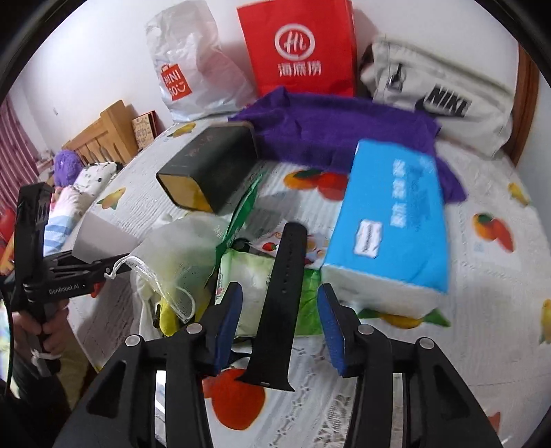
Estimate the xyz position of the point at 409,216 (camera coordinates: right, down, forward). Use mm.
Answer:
(90, -13, 128)

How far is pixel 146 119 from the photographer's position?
0.665 meters

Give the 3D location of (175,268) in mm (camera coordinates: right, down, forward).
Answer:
(-79, 26, 145)

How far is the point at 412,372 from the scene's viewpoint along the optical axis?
0.055 m

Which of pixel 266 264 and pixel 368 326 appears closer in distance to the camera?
pixel 368 326

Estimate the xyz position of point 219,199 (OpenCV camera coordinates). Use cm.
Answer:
(-7.1, -4.0, 23.7)

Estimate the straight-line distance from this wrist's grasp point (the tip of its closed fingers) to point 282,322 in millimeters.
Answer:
20

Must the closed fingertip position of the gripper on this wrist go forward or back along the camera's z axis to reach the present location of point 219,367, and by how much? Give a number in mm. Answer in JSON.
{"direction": "back", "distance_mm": 64}

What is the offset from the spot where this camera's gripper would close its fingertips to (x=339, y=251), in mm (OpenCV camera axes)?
(35, -26, -3)

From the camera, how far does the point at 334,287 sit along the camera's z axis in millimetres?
144

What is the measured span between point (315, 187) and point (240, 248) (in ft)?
0.379

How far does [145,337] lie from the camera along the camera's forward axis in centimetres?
14.3

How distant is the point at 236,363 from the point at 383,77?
0.491 meters

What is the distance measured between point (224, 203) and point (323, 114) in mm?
271

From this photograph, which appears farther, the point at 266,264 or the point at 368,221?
the point at 266,264

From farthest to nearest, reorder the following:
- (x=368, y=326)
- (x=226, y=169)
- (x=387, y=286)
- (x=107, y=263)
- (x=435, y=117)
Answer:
(x=435, y=117) → (x=226, y=169) → (x=107, y=263) → (x=387, y=286) → (x=368, y=326)

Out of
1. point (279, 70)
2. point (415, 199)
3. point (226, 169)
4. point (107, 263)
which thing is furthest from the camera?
point (279, 70)

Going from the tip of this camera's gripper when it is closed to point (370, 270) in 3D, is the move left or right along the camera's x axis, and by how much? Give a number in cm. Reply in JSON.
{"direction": "right", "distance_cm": 5.2}

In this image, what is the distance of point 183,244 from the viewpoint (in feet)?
0.542

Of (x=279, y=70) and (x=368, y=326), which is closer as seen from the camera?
(x=368, y=326)

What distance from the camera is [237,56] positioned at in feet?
1.364

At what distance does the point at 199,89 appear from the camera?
14.60 inches

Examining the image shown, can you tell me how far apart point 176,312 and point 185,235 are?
0.231 feet

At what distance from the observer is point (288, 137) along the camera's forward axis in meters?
0.255

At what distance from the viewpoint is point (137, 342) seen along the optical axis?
62mm

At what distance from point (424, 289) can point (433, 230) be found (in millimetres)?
44
